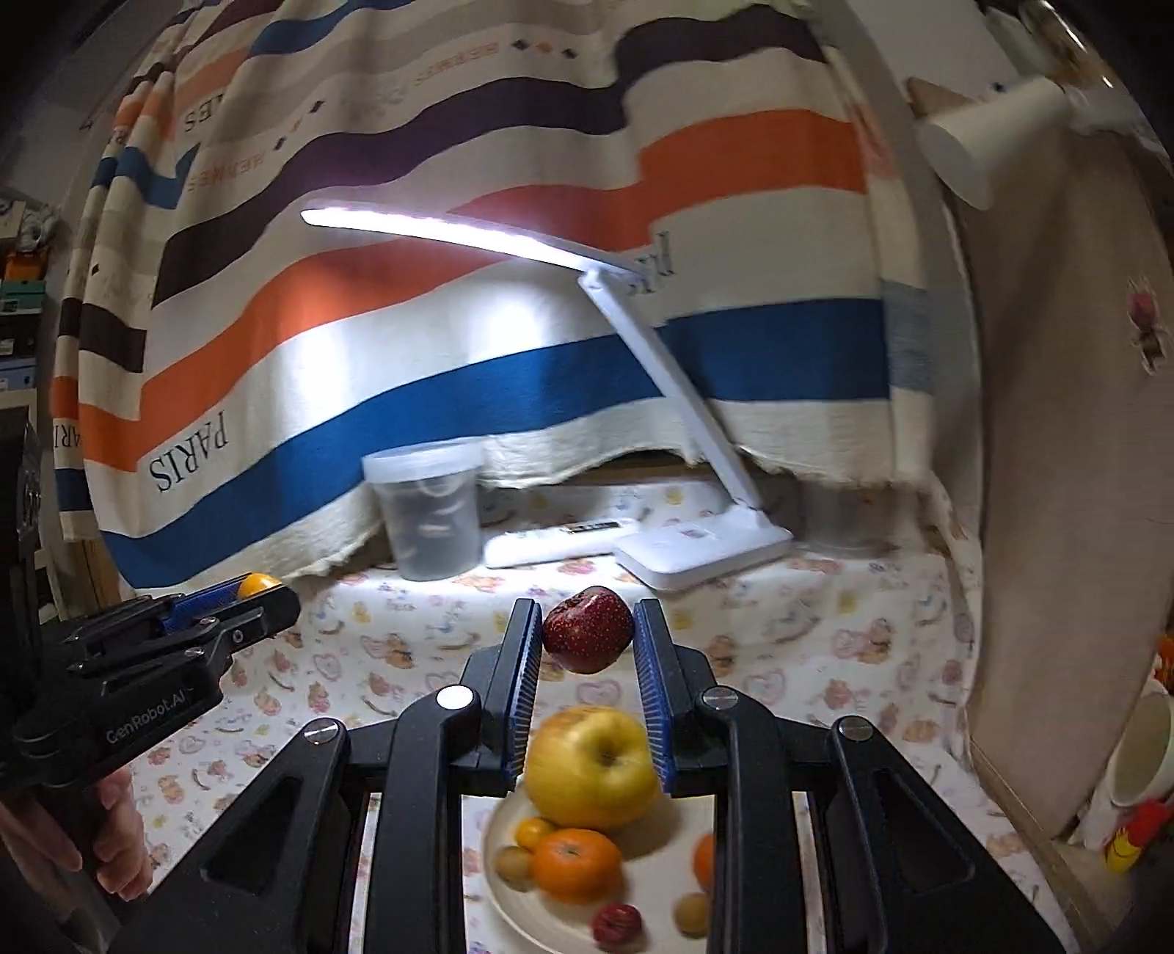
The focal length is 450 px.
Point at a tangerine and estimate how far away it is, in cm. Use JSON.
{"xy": [577, 863], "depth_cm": 17.9}
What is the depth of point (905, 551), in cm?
30.5
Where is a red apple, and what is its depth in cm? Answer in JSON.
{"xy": [587, 629], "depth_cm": 11.3}
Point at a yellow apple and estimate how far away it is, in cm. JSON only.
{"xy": [591, 767], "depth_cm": 22.3}
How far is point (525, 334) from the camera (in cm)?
33.8
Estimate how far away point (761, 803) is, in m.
0.052
